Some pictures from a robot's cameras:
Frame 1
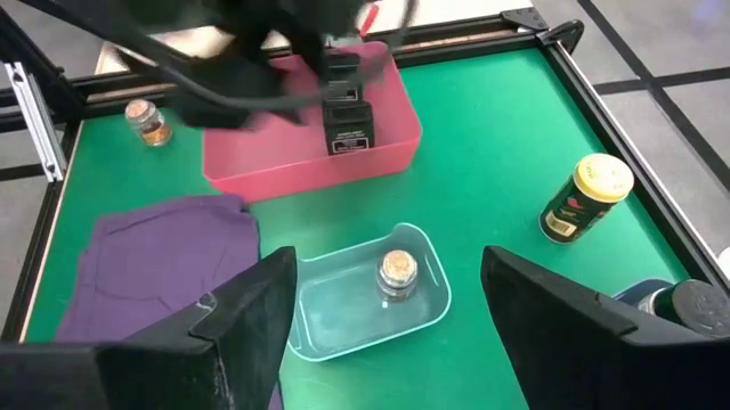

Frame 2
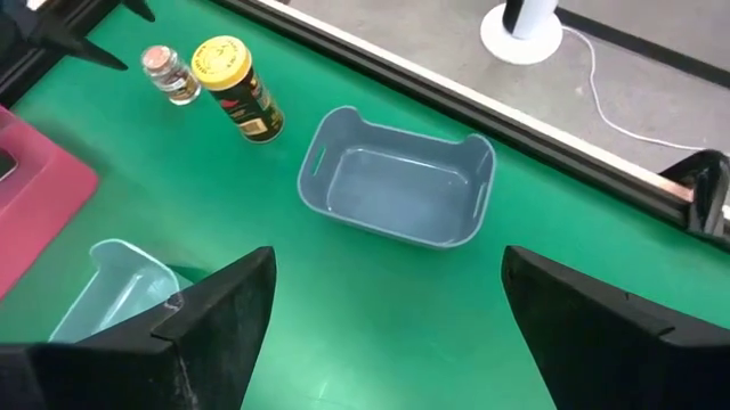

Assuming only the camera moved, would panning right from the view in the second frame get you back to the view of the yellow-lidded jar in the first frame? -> no
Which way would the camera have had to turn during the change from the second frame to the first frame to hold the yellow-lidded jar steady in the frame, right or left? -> right
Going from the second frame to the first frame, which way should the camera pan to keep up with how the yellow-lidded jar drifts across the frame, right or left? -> right
